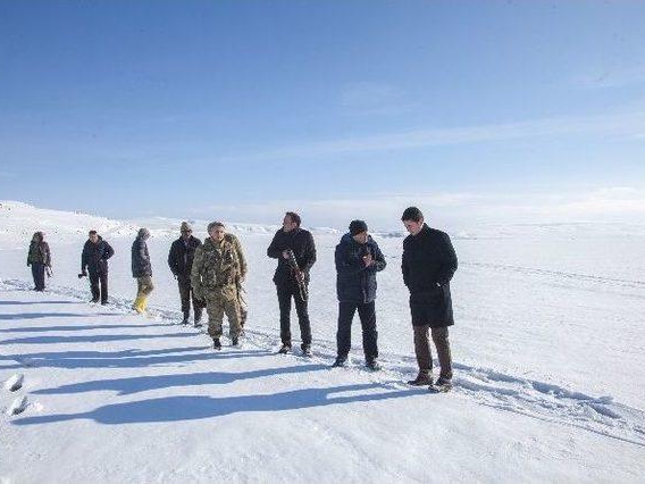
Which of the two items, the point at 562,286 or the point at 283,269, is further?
the point at 562,286

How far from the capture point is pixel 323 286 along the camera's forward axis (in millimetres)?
16427

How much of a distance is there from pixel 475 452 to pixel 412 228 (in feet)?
8.21

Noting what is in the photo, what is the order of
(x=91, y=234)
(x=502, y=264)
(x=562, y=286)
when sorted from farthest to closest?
(x=502, y=264)
(x=562, y=286)
(x=91, y=234)

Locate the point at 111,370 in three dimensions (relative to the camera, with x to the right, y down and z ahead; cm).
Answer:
(-264, 162, 595)

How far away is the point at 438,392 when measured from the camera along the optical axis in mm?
5320

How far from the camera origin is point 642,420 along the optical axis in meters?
4.87

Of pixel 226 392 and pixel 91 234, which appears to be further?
pixel 91 234

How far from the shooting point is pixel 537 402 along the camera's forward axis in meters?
5.27

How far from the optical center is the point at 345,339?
634cm

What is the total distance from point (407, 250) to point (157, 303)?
8804 mm

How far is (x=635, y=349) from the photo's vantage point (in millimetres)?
8111

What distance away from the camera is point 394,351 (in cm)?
759

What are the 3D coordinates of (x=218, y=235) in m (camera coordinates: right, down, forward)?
(-1.56, -0.09, 7.16)

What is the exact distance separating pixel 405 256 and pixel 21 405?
438cm

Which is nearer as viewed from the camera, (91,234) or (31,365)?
(31,365)

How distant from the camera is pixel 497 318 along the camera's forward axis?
10.7m

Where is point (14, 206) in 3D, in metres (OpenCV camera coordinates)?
(-50.77, -5.87, 77.85)

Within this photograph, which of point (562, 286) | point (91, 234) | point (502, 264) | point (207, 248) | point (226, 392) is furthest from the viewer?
point (502, 264)

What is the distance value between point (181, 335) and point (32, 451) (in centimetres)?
435

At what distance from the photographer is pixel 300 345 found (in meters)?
7.70

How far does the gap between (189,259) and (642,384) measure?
7636 millimetres

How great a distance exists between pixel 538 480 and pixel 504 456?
0.35 m
